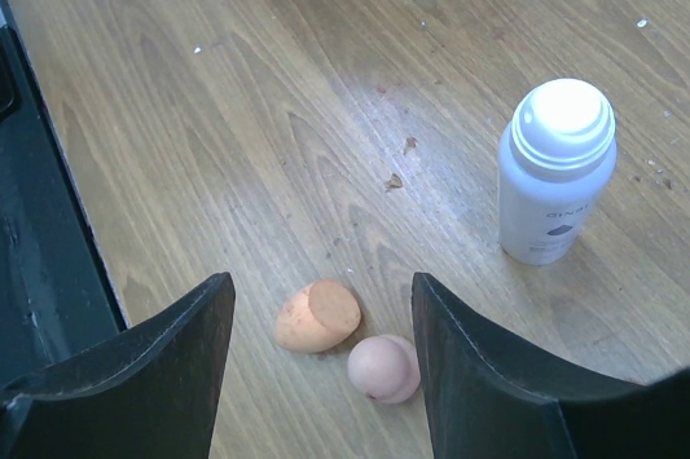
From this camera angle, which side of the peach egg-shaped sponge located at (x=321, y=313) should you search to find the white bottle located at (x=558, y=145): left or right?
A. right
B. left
A. right
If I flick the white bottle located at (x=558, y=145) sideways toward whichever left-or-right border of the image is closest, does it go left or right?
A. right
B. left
A. right
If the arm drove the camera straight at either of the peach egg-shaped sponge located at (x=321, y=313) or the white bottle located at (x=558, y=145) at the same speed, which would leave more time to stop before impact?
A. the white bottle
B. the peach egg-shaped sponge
B. the peach egg-shaped sponge
